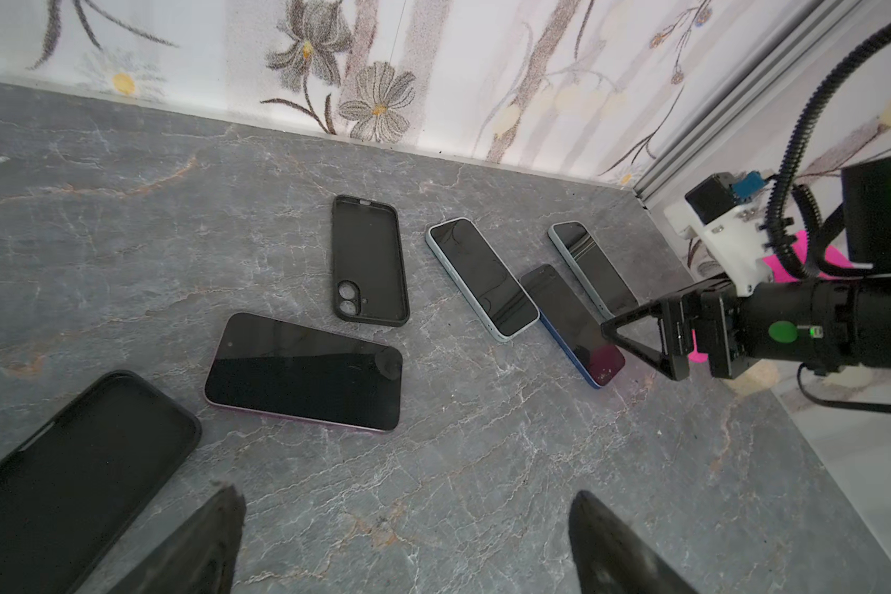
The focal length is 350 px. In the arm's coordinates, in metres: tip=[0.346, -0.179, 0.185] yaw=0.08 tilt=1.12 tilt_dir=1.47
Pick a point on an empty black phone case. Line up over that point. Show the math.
Empty black phone case: at (369, 258)
Spot straight below the gripper: (306, 546)
Gap right in the image: about 0.027 m
Gap up in the image: about 0.236 m
Image right, in the arm's axes = (cos(yaw), sin(yaw)) = (cos(0.08), sin(0.08)) = (0.997, 0.080)
Image up, in the arm's axes = (-sin(yaw), cos(yaw)) = (-0.080, 0.997)
Move = gap right * image right + gap up * image up = 0.027 * (0.997, 0.080) + 0.236 * (-0.080, 0.997) = (0.008, 0.237) m
New position = tip + move = (0.346, -0.179) + (0.008, 0.237) = (0.354, 0.058) m
Length of the move = sqrt(0.008^2 + 0.237^2) = 0.237 m
Lined up already (within 0.02 m)? 0.237 >= 0.02, so no
